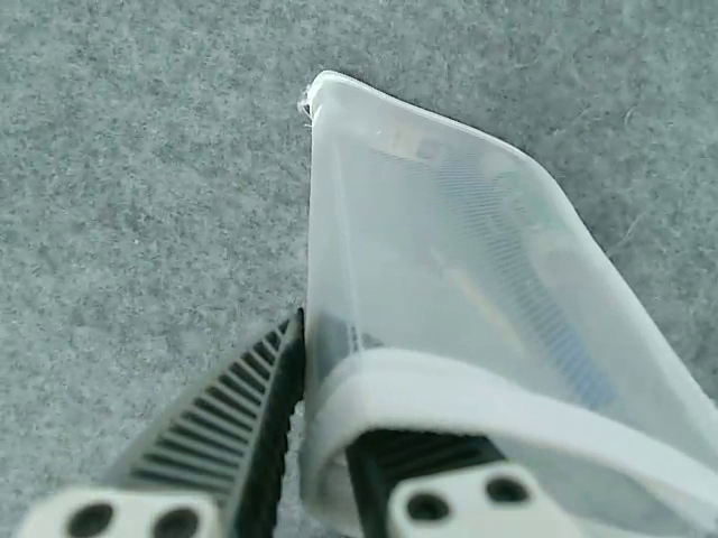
Tell me how far it is between point 169,374 and point 671,109. I need it in cm. Tell me briefly.
About 32.8 cm.
Tell me how far into the scene point 276,68 sits, measured from the camera. I need it in cm. Tell me briefly.
Point 276,68 sits about 27.5 cm away.
Hey, which is nearer the camera, point 671,109 or point 509,497? Tell me briefly.
Looks like point 509,497.
How much is the distance from point 509,497 to point 276,68 (cm)? Tell me briefly.
It comes to 25.4 cm.
